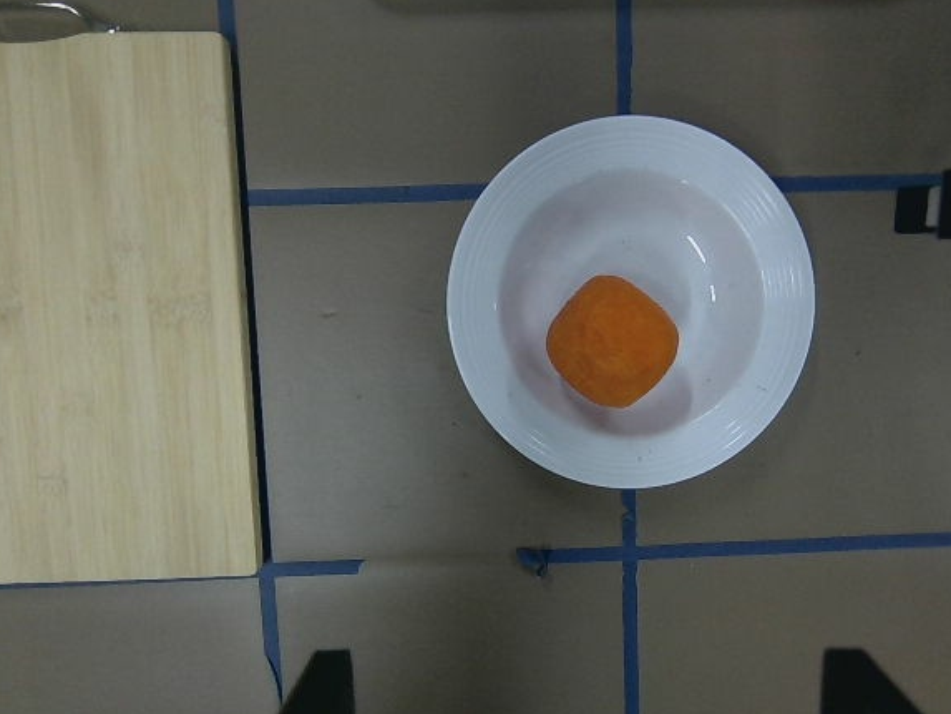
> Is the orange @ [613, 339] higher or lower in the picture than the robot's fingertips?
In the picture, the orange @ [613, 339] appears higher than the robot's fingertips.
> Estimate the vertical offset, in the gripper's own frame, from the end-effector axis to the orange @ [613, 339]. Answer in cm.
The TCP, moving up or down in the gripper frame to center on the orange @ [613, 339], needs to go 5.8 centimeters up.
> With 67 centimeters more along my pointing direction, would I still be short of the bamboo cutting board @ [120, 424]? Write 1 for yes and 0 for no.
0
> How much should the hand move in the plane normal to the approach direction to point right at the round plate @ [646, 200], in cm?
It's 6.5 centimeters right and 14.2 centimeters up in the gripper's frame.
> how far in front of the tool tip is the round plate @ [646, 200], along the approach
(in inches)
Approx. 12.9 inches.
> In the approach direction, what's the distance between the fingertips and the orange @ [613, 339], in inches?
Around 11.0 inches forward.
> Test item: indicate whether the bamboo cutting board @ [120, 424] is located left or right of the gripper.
Pretty sure it's left.
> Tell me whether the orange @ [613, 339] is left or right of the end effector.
It's right for the orange @ [613, 339].
